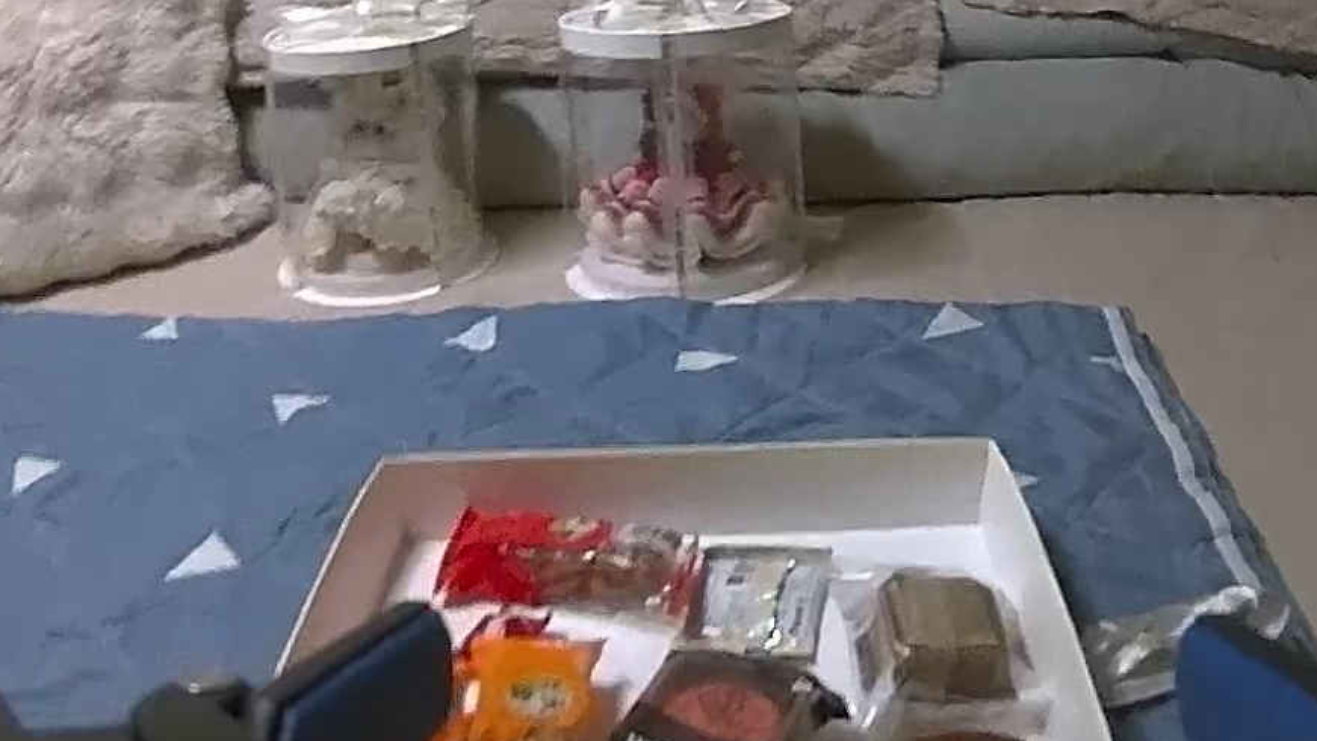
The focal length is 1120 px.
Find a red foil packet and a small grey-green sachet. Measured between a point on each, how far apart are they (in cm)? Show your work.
Red foil packet: pixel (561, 555), depth ~ 51.5 cm
Small grey-green sachet: pixel (762, 596), depth ~ 52.5 cm
Offset in the image plane ~ 9.7 cm
Depth offset = 52.5 - 51.5 = 1.0 cm
Total distance = sqrt(offset in the image plane**2 + depth offset**2) = sqrt(9.7**2 + 1.0**2) = 9.8 cm
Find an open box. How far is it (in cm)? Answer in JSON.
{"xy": [1053, 620], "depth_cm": 46.0}
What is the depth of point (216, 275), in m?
0.893
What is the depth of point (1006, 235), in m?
0.992
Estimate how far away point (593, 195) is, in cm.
91.3
